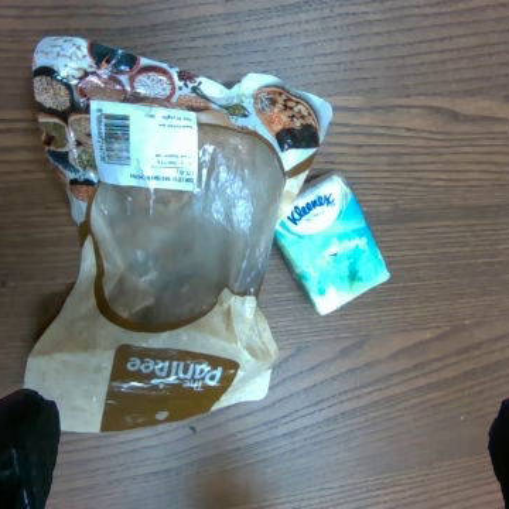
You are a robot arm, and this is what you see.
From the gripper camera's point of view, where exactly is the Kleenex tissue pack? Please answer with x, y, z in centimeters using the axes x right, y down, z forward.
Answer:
[3.1, -1.2, 27.3]
